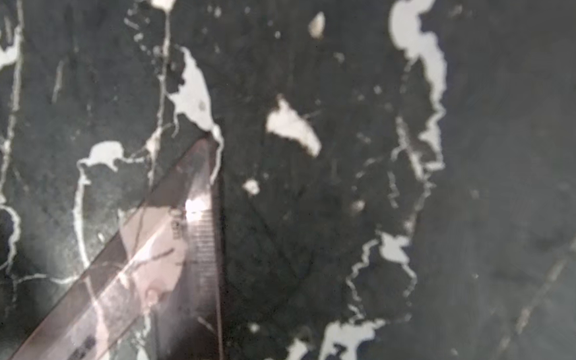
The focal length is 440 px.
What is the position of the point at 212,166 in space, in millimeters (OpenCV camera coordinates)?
(-14, -2, 77)

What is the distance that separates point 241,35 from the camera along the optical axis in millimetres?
72

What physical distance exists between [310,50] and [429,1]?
1.9 cm

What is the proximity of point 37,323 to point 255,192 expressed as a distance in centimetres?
5.0

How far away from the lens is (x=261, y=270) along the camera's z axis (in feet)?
0.27

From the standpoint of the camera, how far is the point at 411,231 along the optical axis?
0.08 metres

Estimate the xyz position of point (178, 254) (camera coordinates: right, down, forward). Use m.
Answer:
(-0.021, 0.013, 0.080)

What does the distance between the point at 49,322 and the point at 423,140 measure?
0.08 m

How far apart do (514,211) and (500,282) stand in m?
0.01

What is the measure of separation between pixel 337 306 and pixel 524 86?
46 mm

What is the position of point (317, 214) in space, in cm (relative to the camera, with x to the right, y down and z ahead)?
(0.4, 0.6, 8.1)

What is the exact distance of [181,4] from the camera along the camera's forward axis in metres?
0.07

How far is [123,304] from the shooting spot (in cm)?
8.1

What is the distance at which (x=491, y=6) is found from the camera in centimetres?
7.5

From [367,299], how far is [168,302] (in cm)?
3.6

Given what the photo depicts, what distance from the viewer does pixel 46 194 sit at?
7.7cm

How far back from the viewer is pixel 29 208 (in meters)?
0.08

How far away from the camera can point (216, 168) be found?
78 mm
